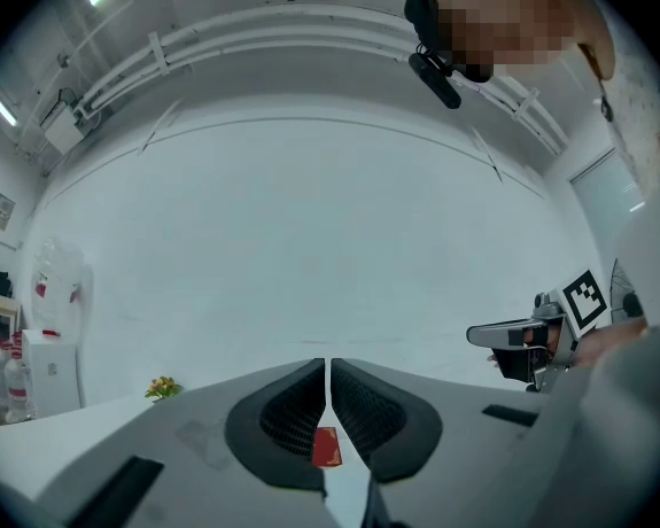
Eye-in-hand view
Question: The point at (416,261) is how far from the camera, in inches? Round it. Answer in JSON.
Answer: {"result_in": 24}

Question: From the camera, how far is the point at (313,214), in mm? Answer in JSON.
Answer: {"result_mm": 612}

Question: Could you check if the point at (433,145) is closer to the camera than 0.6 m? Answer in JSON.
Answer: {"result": false}

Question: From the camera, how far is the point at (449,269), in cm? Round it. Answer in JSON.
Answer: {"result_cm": 60}

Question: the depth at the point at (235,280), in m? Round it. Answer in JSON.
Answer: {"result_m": 0.51}

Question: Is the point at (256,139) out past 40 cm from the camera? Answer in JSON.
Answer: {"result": true}

